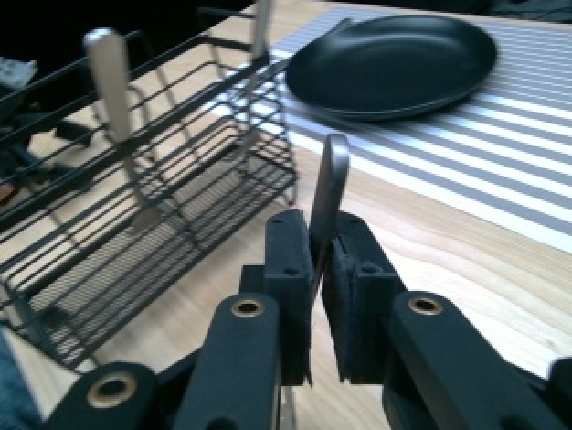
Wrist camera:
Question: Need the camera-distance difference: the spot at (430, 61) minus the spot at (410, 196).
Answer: 12.1 centimetres

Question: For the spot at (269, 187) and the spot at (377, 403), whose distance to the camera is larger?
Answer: The spot at (269, 187)

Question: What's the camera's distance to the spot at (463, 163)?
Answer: 31.9 centimetres

